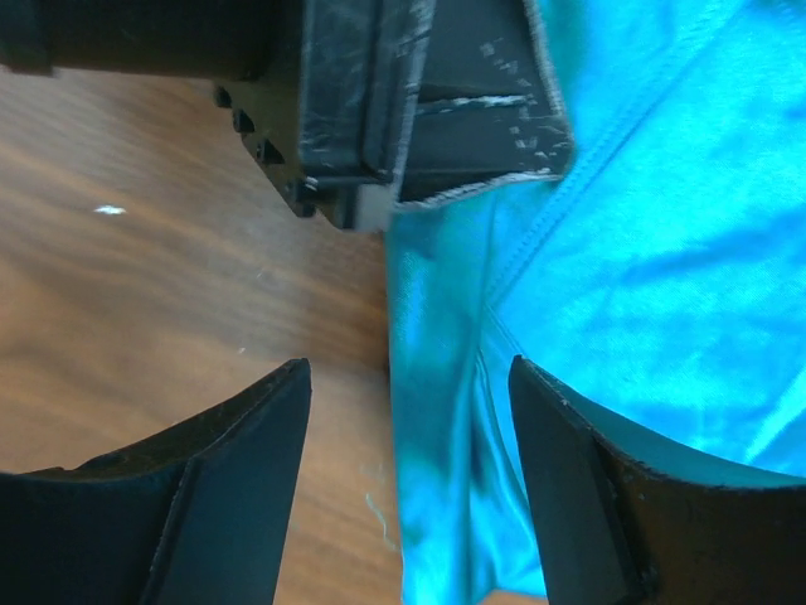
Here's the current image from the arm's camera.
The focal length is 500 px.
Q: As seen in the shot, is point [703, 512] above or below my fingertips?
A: Point [703, 512] appears below the fingertips in the shot.
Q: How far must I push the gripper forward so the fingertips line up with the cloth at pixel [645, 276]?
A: The cloth at pixel [645, 276]: 4.4 cm.
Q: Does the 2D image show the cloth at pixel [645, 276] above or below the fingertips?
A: In the 2D image, the cloth at pixel [645, 276] is above the fingertips.
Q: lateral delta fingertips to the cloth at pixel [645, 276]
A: Estimate: 8.7 cm right.
